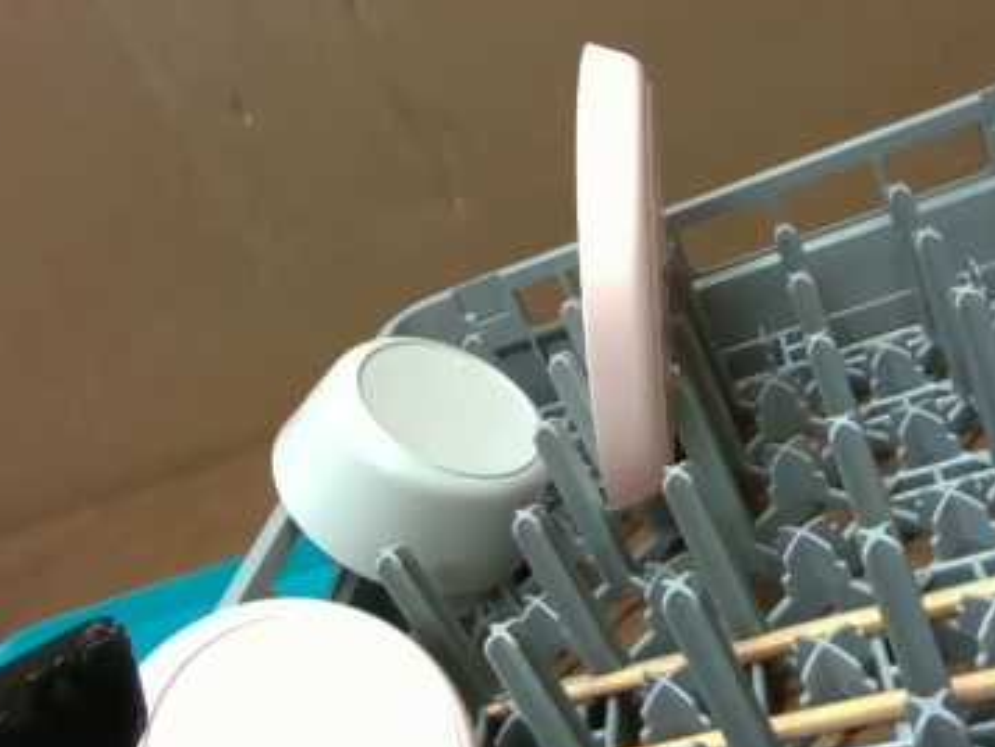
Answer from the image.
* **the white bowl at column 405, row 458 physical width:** 10 centimetres
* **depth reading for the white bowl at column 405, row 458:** 34 centimetres
